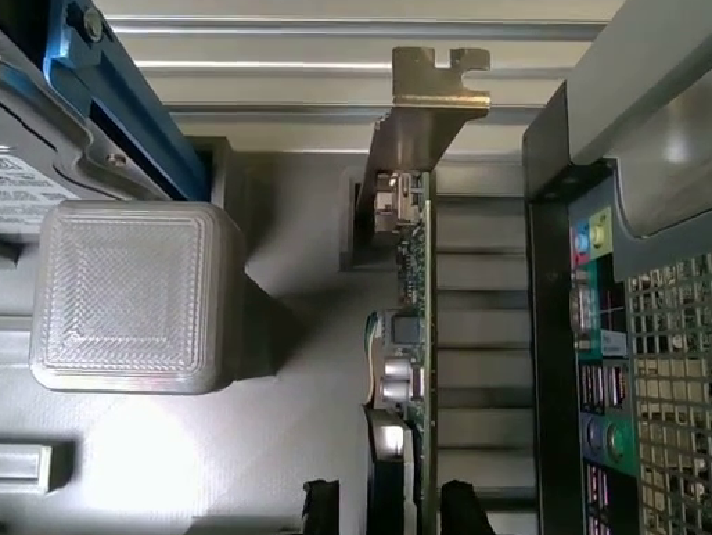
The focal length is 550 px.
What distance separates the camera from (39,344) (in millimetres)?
77

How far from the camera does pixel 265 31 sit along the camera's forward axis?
24.8 cm

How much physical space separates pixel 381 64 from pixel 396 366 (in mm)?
152

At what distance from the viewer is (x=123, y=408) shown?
208 mm

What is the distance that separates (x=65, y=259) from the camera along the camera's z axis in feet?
0.260

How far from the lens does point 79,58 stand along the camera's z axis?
0.330 ft

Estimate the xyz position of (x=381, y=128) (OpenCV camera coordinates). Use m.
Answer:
(0.005, -0.029, 0.116)

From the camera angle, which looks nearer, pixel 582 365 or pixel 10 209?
pixel 10 209

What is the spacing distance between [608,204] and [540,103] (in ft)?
0.252

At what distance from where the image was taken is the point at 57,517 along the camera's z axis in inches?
7.90

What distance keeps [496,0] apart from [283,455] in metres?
0.219

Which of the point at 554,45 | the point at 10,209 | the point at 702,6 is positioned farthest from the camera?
the point at 554,45

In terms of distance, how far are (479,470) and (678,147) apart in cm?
13.4

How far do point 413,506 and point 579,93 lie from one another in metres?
0.136

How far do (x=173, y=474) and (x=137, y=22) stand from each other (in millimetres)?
197

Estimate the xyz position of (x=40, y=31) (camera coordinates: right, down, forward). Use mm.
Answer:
(-56, -42, 96)

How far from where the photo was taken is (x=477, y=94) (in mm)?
106

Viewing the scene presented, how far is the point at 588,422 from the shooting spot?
0.194 meters

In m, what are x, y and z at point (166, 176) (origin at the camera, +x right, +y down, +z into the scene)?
(-0.054, -0.026, 0.156)

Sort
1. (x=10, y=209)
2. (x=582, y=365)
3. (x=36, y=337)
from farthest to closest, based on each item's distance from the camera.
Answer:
(x=582, y=365)
(x=10, y=209)
(x=36, y=337)

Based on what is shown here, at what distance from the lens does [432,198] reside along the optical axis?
0.477 feet

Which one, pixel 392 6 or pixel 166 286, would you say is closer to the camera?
pixel 166 286

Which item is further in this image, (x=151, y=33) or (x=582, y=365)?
(x=151, y=33)
